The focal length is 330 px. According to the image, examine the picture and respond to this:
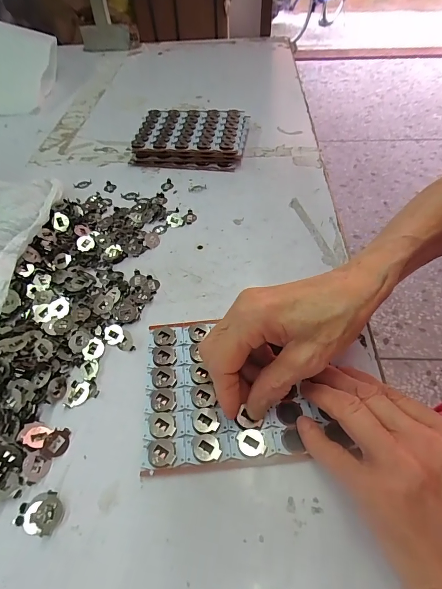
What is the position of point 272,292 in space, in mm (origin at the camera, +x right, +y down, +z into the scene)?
(32, -1, 206)

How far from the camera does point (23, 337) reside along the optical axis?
268 millimetres

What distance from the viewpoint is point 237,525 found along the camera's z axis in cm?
19.6

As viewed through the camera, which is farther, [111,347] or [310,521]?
[111,347]

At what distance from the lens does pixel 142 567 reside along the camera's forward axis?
7.33 inches

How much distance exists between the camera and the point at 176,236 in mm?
361

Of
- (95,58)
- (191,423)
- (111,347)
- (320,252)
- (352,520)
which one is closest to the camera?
(352,520)

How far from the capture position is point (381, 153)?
1.976 meters

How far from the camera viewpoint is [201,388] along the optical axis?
24.4cm

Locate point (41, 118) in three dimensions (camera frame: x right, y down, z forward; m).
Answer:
(-0.306, -0.300, 0.566)

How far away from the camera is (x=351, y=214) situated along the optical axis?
64.19 inches

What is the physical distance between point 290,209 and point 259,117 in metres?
0.713

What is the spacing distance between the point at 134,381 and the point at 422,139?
8.124 ft

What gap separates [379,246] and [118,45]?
86.1cm

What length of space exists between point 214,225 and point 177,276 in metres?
0.080

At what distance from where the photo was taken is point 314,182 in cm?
40.9

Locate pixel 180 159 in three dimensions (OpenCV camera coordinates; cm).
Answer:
(-5.4, -18.0, 44.1)

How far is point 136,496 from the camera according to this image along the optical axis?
20.7cm

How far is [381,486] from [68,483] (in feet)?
0.616

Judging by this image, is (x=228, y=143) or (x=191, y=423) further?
(x=228, y=143)

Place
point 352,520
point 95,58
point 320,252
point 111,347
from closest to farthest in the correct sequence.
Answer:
point 352,520 < point 111,347 < point 320,252 < point 95,58

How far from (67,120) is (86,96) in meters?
0.100

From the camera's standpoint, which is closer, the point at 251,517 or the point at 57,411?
the point at 251,517
